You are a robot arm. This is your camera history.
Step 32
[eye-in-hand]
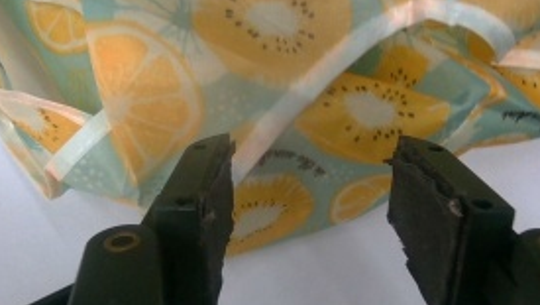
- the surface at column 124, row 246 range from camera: 3 inches
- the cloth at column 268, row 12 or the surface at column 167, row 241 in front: The surface at column 167, row 241
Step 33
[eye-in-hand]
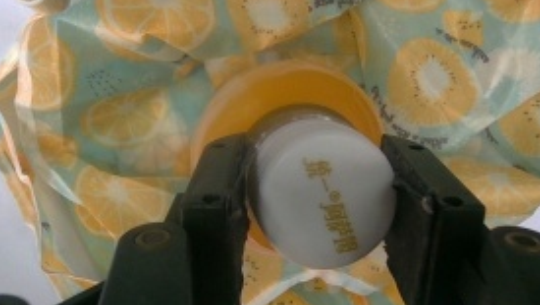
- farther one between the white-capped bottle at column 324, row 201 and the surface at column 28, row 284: The surface at column 28, row 284
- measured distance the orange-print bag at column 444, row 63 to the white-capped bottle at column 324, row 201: 6 inches
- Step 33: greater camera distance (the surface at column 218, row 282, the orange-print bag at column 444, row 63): The orange-print bag at column 444, row 63
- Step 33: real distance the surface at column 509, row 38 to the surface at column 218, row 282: 8 inches
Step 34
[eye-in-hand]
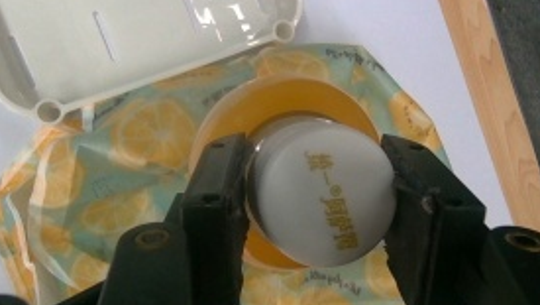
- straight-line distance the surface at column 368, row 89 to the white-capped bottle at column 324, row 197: 9 inches
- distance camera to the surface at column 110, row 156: 9 inches
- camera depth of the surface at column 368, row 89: 12 inches
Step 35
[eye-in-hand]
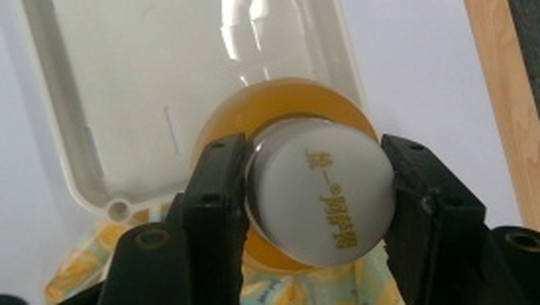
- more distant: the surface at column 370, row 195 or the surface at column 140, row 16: The surface at column 140, row 16
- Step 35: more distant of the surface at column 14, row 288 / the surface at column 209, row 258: The surface at column 14, row 288
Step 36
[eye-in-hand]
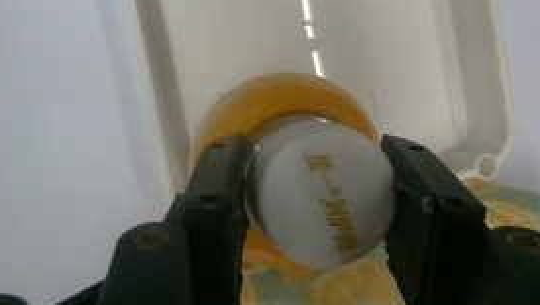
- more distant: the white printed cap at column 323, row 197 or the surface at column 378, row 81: The surface at column 378, row 81
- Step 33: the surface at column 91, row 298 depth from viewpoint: 3 inches
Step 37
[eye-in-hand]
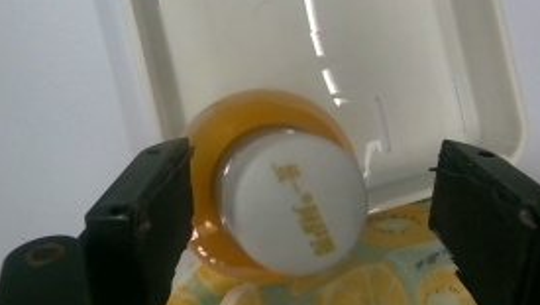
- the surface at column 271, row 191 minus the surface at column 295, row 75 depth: -6 inches
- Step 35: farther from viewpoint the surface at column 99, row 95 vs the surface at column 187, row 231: The surface at column 99, row 95
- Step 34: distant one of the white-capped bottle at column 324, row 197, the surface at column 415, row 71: The surface at column 415, row 71
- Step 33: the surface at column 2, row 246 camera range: 10 inches
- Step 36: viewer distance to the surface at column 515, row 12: 12 inches
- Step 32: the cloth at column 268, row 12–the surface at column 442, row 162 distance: 3 inches
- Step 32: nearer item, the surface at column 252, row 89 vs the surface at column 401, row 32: The surface at column 252, row 89
